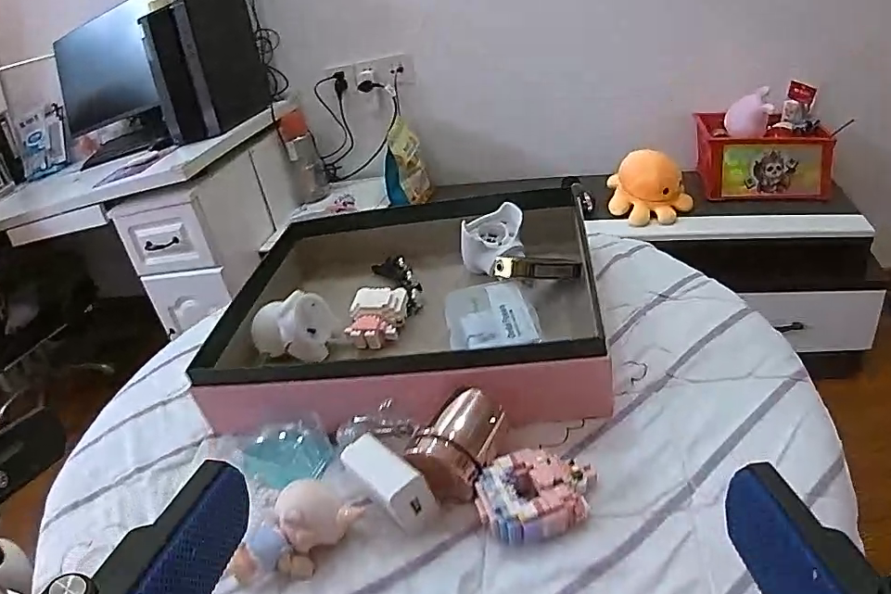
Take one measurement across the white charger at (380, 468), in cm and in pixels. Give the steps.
Physical size ≈ 6.0 cm
Edges: (355, 440), (428, 522)
Size in pixels = √((428 − 355)² + (522 − 440)²) = 110 px
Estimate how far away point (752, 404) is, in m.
0.321
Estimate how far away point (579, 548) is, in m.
0.265
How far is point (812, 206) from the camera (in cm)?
116.8
